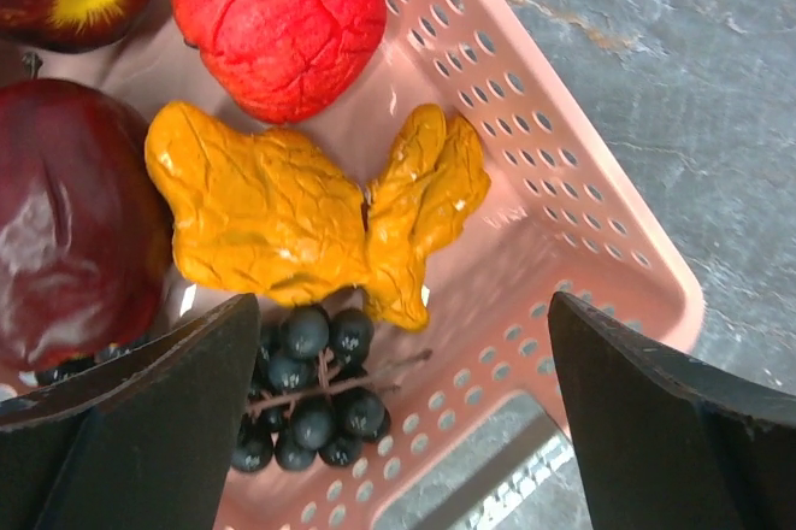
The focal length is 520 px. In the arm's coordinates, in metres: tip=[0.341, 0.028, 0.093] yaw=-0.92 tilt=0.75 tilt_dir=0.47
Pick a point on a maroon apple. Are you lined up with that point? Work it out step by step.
Maroon apple: pixel (35, 219)
Where the gripper would land if it went straight down: (380, 269)
Error right in the image: about -0.098 m
Error up in the image: about 0.027 m
Image right, in the arm's axes = (cos(yaw), sin(yaw)) = (cos(-0.92), sin(-0.92)) = (0.606, -0.796)
Image up, in the arm's axes = (-sin(yaw), cos(yaw)) = (0.796, 0.606)
Move = error right * image right + error up * image up = -0.098 * (0.606, -0.796) + 0.027 * (0.796, 0.606) = (-0.038, 0.094) m
Target = tip + move = (0.341, 0.028) + (-0.038, 0.094) = (0.303, 0.122) m
Distance to move = sqrt((-0.038)^2 + 0.094^2) = 0.101 m
Lined up (within 0.02 m)? 0.101 >= 0.02, so no
